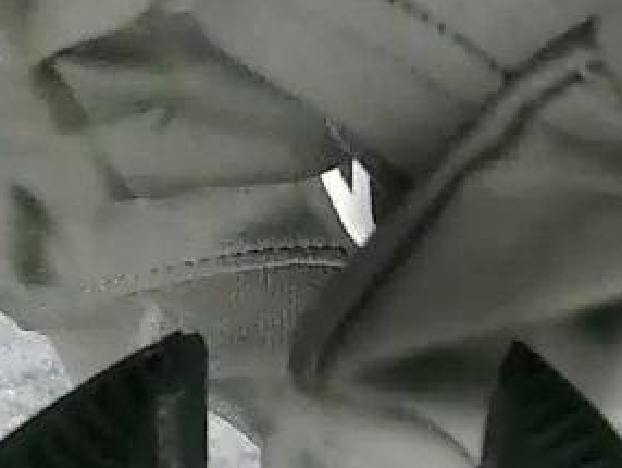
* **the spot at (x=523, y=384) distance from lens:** 0.119 metres
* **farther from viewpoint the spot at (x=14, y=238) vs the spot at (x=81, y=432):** the spot at (x=14, y=238)
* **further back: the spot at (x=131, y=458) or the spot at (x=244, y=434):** the spot at (x=244, y=434)
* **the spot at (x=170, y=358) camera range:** 0.124 metres
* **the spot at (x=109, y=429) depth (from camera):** 0.110 metres
